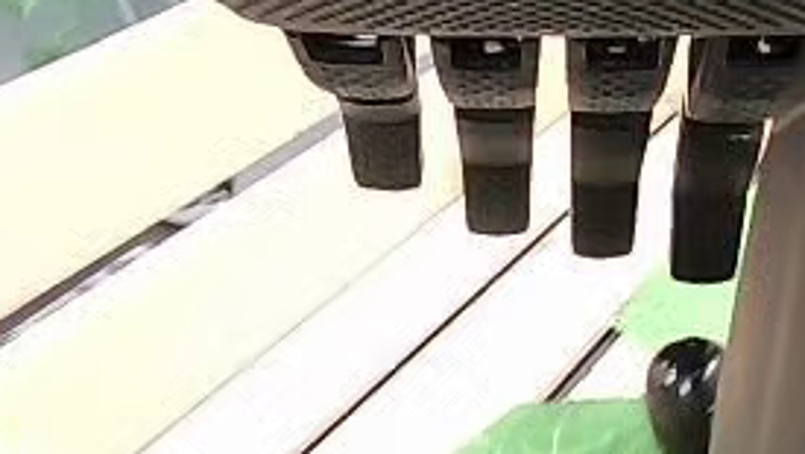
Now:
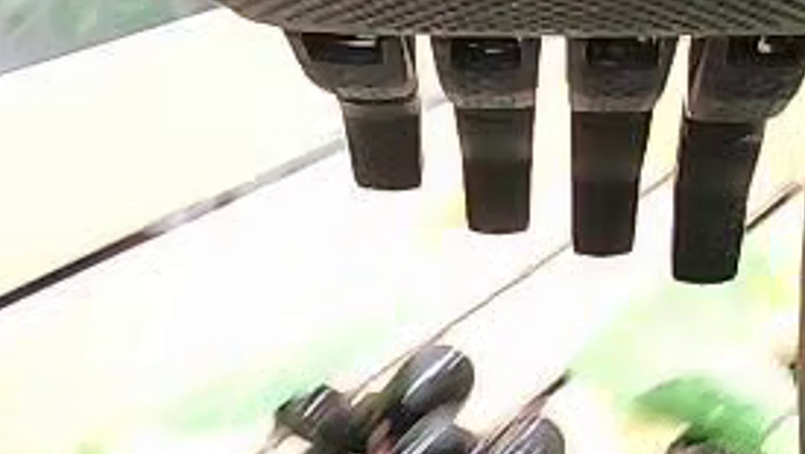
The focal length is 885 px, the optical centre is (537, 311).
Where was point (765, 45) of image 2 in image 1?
on the gripper
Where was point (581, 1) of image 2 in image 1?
on the gripper
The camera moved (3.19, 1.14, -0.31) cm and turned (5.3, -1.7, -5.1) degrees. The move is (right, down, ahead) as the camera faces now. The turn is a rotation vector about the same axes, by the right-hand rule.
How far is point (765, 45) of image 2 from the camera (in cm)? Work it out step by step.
Match in image 1: it moves with the camera, so can't triangulate
Estimated depth ≈ 10.2 cm
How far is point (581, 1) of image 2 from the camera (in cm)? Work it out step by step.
Match in image 1: it moves with the camera, so can't triangulate
Estimated depth ≈ 7.8 cm
